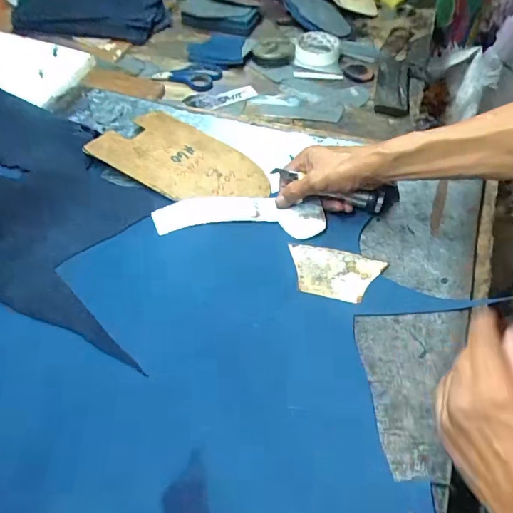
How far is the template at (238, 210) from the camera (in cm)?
54.0
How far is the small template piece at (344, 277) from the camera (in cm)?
49.7
